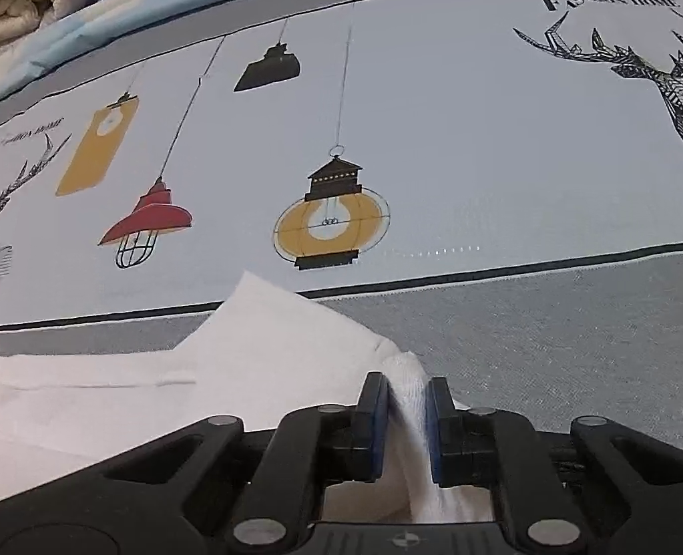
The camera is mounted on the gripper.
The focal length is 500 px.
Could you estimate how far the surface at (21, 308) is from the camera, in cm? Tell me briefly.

The depth is 32 cm.

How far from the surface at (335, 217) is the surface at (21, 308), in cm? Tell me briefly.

I'd say 25 cm.

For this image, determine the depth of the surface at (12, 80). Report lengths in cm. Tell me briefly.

61 cm.

